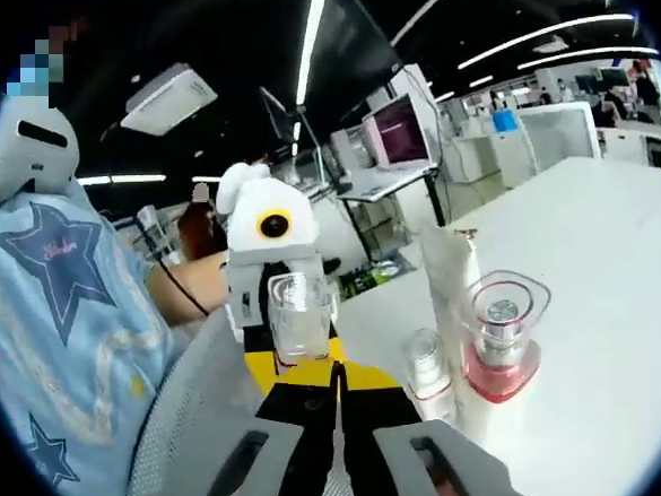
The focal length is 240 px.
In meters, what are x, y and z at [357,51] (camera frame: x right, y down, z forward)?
(0.075, -0.598, 0.539)

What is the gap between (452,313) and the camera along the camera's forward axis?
12.3cm

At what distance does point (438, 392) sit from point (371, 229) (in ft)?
9.187

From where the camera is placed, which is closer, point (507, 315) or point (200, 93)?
point (507, 315)

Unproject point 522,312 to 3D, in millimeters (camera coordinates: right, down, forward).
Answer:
(75, 25, 68)

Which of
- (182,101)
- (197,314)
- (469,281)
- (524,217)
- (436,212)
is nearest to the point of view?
(469,281)

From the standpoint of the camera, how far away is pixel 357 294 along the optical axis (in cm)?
45.8

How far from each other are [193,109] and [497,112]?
11.805 feet

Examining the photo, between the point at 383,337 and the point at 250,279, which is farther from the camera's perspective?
the point at 383,337

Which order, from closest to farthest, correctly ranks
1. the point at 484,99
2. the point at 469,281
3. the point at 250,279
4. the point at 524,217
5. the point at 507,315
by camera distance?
the point at 507,315 → the point at 469,281 → the point at 250,279 → the point at 524,217 → the point at 484,99

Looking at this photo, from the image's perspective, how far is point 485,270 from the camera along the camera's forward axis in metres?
0.338

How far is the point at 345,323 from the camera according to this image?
388 millimetres

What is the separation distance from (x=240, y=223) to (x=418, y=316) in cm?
27.6

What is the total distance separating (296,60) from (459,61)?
3364mm

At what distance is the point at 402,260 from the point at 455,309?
389 mm

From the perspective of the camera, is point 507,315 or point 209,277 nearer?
point 507,315

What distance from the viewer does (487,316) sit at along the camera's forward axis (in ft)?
0.261

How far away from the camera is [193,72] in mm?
1483

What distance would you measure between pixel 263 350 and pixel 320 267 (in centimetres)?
9.2

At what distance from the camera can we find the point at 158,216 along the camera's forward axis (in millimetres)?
3647

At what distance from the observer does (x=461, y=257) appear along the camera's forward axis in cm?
9.8

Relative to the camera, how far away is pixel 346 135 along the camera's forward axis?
4611 millimetres

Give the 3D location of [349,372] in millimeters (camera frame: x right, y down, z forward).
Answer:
(8, 52, 91)
